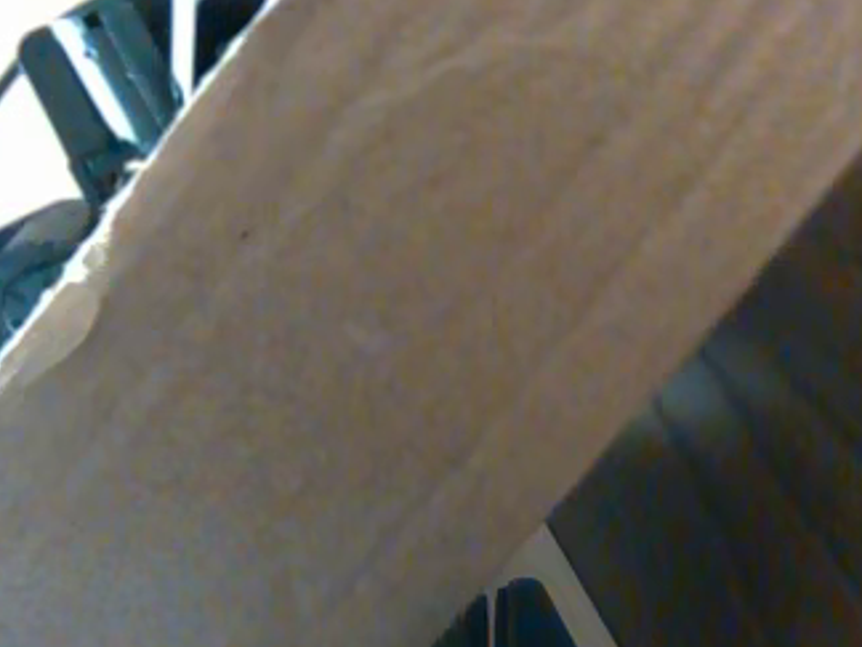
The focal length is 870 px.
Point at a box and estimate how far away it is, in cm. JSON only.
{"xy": [578, 62], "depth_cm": 6.3}
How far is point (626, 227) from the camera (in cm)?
6.7
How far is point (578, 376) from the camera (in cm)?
7.1
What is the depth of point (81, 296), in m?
0.06
